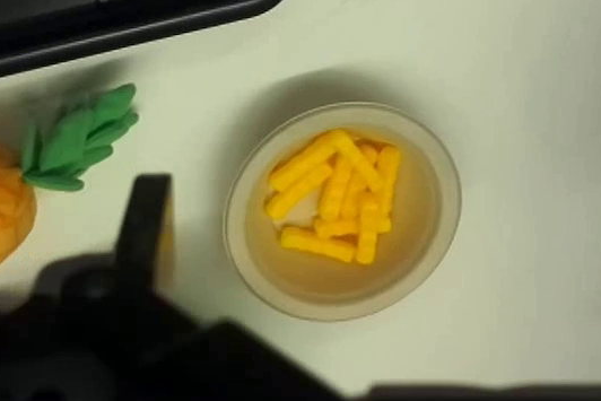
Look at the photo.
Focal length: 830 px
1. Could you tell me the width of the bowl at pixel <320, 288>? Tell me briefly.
16.1 cm wide.
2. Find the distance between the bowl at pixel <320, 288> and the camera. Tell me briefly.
58.0 cm, roughly.
